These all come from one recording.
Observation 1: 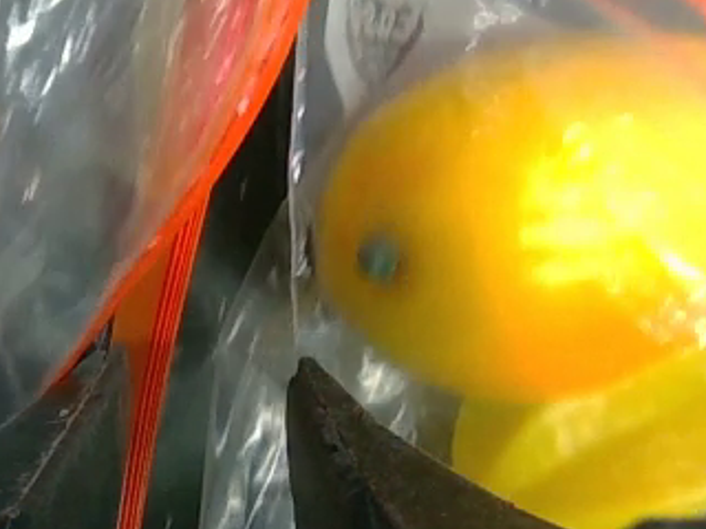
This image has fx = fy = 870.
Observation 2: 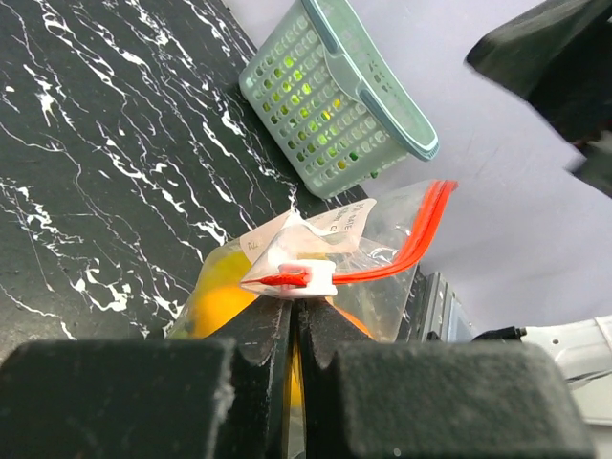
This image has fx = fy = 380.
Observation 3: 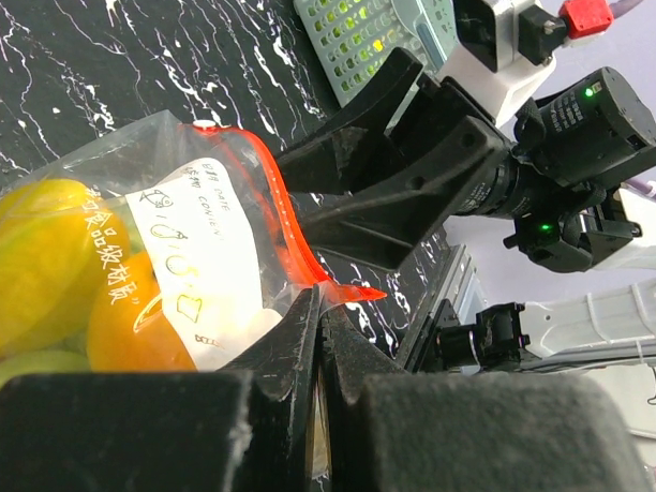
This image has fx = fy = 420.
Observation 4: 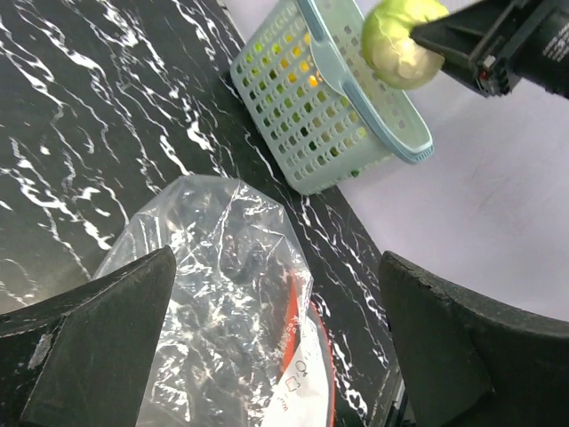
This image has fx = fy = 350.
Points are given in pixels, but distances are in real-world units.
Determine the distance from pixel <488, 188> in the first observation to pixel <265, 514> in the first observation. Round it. Straight line: 8 cm.
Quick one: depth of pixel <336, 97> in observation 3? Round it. Its depth is about 62 cm.
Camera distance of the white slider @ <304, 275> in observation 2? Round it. It's roughly 11 cm from the lens.
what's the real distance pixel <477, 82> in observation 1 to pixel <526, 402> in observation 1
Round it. Around 6 cm, point to point.
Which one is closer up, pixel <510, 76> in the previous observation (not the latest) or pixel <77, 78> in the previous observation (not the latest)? Going with pixel <510, 76> in the previous observation (not the latest).
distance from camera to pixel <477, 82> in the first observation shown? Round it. It's 15 cm away.
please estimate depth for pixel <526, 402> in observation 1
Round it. It's about 16 cm away.
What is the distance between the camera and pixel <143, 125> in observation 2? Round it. 39 cm, roughly.
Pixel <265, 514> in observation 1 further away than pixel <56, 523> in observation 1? yes
